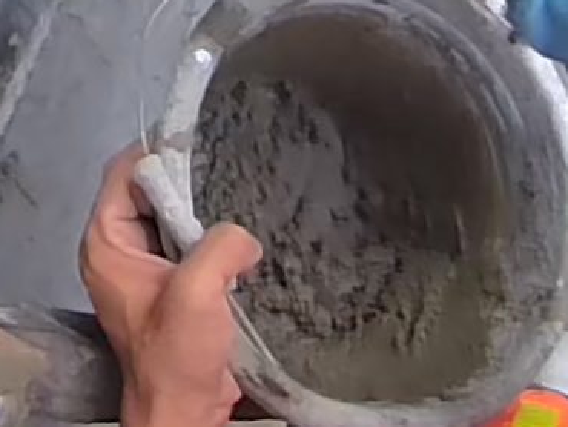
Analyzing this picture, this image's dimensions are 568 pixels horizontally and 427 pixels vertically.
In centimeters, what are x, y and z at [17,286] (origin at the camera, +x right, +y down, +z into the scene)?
(-21.7, 5.9, 74.8)

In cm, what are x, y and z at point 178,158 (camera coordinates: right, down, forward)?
(-5.3, -2.7, 45.4)

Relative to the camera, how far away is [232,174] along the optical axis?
666 mm

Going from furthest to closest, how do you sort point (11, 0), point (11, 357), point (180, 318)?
point (11, 0), point (180, 318), point (11, 357)

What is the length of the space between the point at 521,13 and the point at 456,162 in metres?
0.285

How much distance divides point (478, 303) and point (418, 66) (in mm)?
166

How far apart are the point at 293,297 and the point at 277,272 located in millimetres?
25

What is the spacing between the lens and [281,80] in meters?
0.678

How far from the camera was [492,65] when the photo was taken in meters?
0.590

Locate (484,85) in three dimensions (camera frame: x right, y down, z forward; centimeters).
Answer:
(13.5, -8.6, 60.5)

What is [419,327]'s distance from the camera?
0.626 m

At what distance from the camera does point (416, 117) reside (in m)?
0.658

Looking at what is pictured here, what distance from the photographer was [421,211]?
68.7 centimetres

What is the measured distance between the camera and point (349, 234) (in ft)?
2.358

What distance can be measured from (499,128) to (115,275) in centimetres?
30.0

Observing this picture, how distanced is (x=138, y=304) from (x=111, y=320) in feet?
0.056

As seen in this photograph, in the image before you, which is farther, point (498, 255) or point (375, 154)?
point (375, 154)

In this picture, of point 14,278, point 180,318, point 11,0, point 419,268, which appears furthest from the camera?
point 14,278

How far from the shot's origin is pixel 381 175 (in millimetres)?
709

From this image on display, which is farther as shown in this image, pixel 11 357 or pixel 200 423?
pixel 200 423

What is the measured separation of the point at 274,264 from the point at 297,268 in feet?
0.057

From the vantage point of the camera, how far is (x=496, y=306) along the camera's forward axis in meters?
0.597
